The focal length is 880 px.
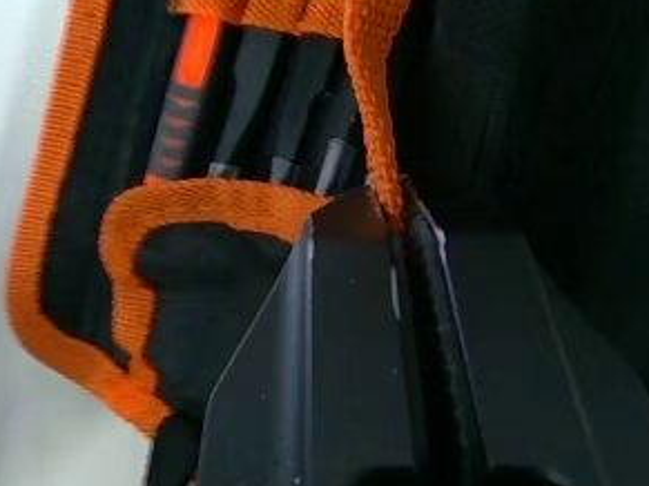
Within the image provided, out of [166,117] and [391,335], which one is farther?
[166,117]

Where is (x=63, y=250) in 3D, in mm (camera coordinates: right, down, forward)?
(-57, 1, 192)

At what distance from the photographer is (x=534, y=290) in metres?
0.07

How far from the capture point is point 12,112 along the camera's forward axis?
274mm

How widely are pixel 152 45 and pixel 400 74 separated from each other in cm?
9.5

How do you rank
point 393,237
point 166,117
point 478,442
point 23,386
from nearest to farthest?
point 478,442 → point 393,237 → point 166,117 → point 23,386

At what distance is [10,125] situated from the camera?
0.27 meters

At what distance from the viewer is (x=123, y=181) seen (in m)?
0.18

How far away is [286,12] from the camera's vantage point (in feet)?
0.52

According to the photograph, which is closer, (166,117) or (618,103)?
(618,103)

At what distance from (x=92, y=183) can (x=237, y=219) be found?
0.05 m

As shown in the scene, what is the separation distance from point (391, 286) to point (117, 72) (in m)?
0.13

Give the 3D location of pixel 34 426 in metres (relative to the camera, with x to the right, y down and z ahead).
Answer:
(-0.072, 0.045, 0.223)

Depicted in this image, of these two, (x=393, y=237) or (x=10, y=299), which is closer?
(x=393, y=237)

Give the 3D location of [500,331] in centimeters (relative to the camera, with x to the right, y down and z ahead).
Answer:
(1.3, 0.7, 6.8)

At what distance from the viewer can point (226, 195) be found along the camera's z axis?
15.7 cm

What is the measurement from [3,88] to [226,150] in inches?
5.99

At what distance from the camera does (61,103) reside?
0.19 meters

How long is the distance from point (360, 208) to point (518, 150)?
22mm

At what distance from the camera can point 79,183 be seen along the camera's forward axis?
0.19 metres

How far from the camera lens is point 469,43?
9.7cm

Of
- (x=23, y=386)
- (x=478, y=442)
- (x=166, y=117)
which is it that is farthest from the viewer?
(x=23, y=386)
